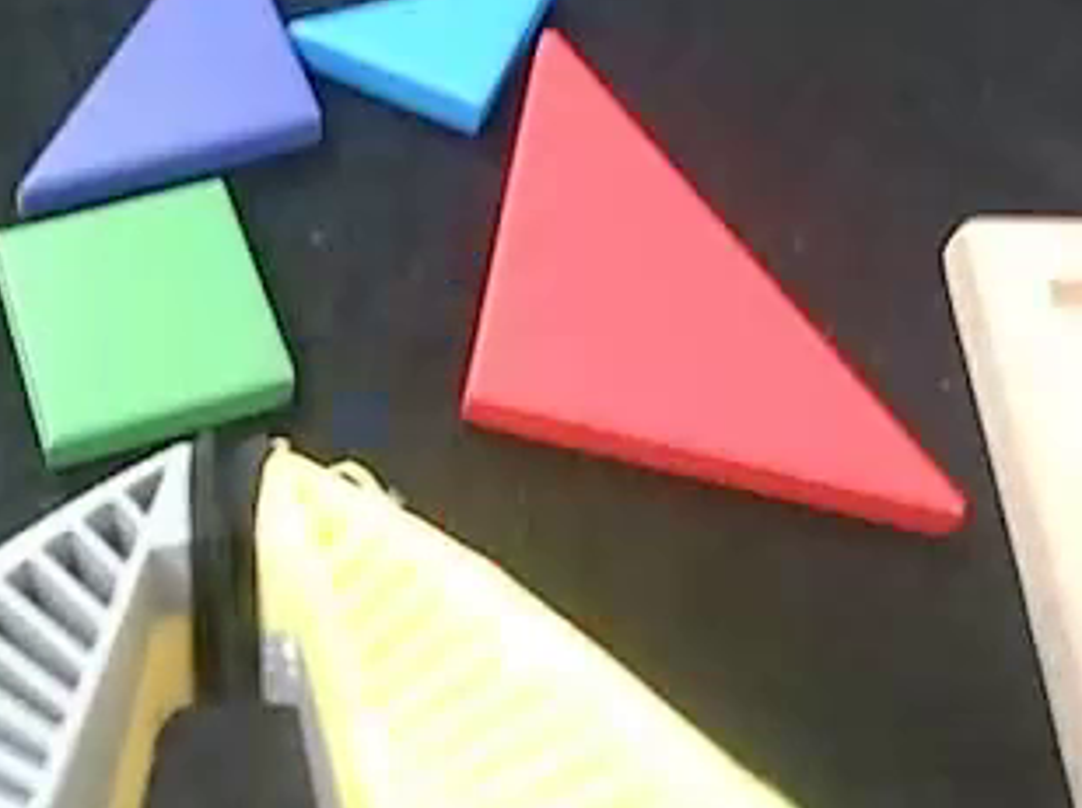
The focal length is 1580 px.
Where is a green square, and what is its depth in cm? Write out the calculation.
Position in the image: (141, 320)
Opposite edges: (17, 354), (263, 286)
Size in the image = √((263 − 17)² + (354 − 286)²) = 255 px
Physical size ≈ 3.8 cm
Depth = focal length × physical size ÷ size in the image = 1580 × 3.8 ÷ 255 = 23.5 cm
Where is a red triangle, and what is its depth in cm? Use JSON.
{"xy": [663, 313], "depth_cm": 23.6}
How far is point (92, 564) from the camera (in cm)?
11.5
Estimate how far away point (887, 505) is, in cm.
22.1
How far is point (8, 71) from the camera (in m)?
0.277
